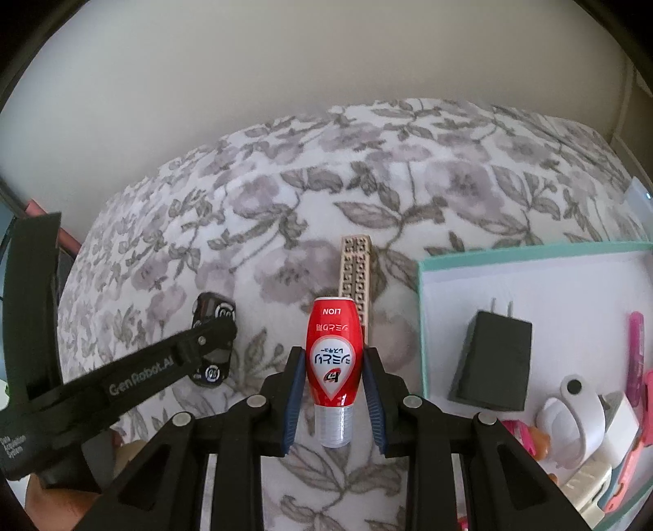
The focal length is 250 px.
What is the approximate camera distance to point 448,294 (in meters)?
0.15

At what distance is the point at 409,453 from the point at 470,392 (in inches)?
2.33

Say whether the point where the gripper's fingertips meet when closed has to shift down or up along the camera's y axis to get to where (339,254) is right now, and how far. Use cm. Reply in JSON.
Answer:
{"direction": "up", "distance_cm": 6.3}

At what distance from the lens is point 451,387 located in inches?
5.13

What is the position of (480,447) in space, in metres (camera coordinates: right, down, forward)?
(0.042, 0.045, 0.051)

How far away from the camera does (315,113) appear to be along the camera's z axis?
0.31m

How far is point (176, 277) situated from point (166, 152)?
16.25 inches

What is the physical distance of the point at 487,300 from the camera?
14.4cm

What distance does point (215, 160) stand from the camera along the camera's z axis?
33.5 cm

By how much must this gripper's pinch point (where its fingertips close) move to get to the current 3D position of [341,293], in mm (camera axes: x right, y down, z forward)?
(6, -33, 35)

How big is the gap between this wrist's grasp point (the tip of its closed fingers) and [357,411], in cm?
4.6

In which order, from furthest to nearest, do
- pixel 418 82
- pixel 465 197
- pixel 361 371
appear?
pixel 418 82 → pixel 465 197 → pixel 361 371

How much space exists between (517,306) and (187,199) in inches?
15.88

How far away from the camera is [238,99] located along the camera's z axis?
12.98 inches

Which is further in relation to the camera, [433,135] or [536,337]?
[433,135]

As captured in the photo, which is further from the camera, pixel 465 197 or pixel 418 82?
pixel 418 82

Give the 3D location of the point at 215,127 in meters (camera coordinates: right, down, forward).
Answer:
(-0.226, -0.313, 0.380)

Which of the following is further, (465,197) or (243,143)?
(243,143)

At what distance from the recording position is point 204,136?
0.40 m

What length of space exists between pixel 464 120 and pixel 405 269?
233mm

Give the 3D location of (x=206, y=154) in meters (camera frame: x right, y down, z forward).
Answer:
(-0.220, -0.236, 0.359)

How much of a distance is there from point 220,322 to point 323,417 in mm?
96

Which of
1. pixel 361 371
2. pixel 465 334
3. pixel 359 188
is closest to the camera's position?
pixel 361 371

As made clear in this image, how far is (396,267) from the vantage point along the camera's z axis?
176mm

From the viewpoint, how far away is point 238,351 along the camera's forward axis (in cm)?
18.2

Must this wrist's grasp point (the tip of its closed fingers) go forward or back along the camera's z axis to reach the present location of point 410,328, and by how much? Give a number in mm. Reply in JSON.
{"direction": "forward", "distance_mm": 27}

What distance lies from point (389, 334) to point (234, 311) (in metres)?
0.12
